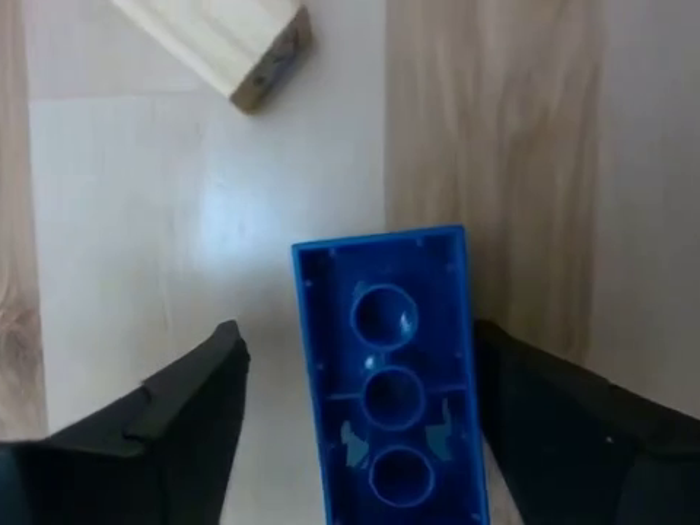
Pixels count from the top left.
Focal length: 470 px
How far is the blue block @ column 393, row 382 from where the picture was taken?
0.09 m

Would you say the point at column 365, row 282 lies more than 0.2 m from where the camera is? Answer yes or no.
No

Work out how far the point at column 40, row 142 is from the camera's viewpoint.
0.10 m

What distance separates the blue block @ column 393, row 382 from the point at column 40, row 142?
0.10 m

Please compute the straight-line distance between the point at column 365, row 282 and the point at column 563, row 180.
0.05 m

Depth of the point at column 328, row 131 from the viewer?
0.10 m

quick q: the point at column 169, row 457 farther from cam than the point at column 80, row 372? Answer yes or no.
No

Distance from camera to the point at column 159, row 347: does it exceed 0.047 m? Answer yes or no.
Yes

